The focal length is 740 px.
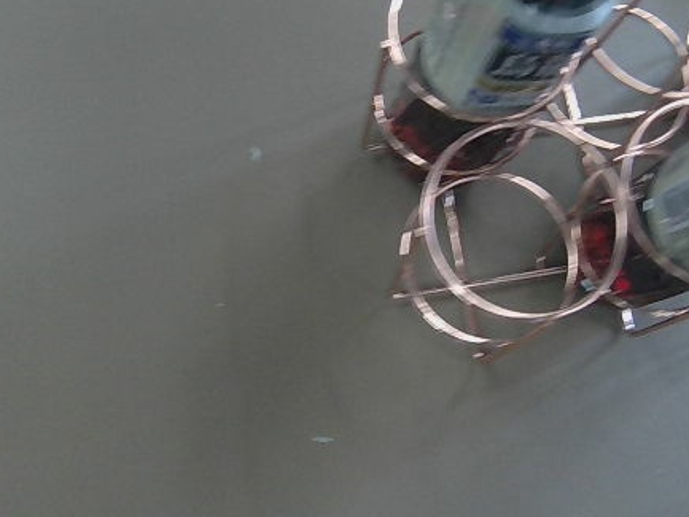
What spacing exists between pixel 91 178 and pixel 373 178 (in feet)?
0.51

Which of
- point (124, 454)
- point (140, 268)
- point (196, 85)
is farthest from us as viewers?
point (196, 85)

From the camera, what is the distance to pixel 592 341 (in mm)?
398

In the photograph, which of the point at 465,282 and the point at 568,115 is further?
the point at 568,115

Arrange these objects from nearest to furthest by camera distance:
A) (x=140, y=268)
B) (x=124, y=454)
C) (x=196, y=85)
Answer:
1. (x=124, y=454)
2. (x=140, y=268)
3. (x=196, y=85)

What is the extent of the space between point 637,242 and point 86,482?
29.2cm

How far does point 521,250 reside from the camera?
41.0cm

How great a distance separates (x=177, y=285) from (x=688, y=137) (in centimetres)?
31.0

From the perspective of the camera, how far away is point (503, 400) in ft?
1.27

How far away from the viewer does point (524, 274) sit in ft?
1.33

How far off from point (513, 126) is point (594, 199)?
0.270 ft

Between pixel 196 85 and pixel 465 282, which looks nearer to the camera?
pixel 465 282

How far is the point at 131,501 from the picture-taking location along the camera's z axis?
36.9cm

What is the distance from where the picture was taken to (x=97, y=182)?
0.41 metres

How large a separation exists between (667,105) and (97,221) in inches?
12.96

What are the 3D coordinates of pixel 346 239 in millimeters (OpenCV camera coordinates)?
(1, -11, 410)

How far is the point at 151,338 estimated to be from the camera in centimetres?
39.2

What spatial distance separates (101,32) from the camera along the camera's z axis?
17.36 inches

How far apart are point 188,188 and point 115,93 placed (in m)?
0.07

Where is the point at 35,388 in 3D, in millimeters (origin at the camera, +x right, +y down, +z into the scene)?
(-155, 66, 383)

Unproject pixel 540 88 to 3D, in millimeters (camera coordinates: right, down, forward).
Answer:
(85, -74, 319)

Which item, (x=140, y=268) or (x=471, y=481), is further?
(x=140, y=268)

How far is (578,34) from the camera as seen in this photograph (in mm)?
280
